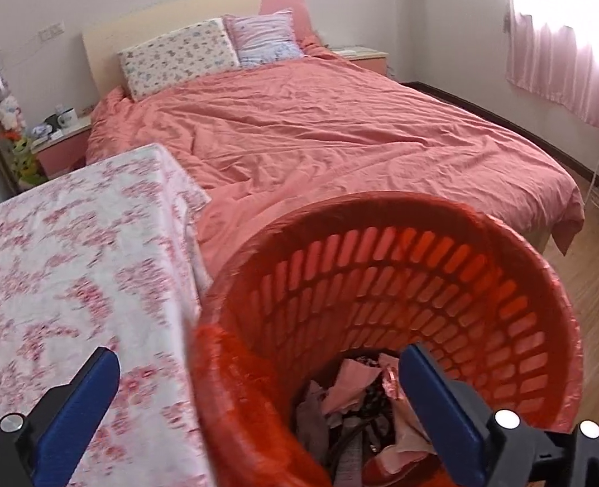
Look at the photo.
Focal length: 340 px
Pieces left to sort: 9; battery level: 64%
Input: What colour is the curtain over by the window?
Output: Pale pink
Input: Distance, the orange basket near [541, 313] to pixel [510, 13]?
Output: Around 251 cm
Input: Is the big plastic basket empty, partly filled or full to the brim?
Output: Partly filled, near the bottom
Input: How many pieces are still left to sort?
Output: There are 9 pieces left to sort.
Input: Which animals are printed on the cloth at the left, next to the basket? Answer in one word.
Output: Flowers
